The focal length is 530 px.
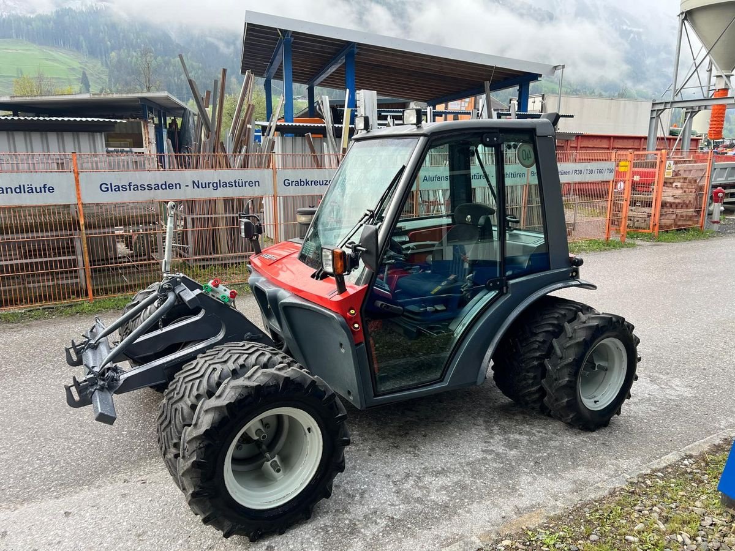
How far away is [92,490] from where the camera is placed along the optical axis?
3199 millimetres

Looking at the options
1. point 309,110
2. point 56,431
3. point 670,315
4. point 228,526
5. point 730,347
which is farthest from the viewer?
point 309,110

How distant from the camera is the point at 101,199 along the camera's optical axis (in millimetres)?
7016

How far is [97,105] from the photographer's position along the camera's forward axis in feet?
64.7

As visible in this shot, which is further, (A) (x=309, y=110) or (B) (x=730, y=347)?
(A) (x=309, y=110)

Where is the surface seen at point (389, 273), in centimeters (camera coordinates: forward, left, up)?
(326, -14, 1)

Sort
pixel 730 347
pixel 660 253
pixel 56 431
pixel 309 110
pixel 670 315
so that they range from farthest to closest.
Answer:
pixel 309 110
pixel 660 253
pixel 670 315
pixel 730 347
pixel 56 431

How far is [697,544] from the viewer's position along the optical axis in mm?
2750

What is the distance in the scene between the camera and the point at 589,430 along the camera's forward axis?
383 cm

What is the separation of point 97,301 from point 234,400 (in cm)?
554

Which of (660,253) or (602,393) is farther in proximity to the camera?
(660,253)

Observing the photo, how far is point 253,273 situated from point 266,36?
403 inches

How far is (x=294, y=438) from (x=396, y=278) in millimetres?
1119

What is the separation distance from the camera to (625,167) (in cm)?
1166

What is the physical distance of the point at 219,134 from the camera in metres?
9.16

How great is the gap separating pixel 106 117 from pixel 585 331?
2206cm

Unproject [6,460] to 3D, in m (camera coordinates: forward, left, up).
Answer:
(3.51, 2.37, -1.22)

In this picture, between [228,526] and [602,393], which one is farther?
[602,393]

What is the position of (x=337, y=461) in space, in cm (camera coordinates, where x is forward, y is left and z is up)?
(289, 16, -101)

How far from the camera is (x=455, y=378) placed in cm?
351

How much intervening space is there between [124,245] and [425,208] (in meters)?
5.98

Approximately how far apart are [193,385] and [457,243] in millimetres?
1844

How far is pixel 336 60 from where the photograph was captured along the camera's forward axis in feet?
44.6
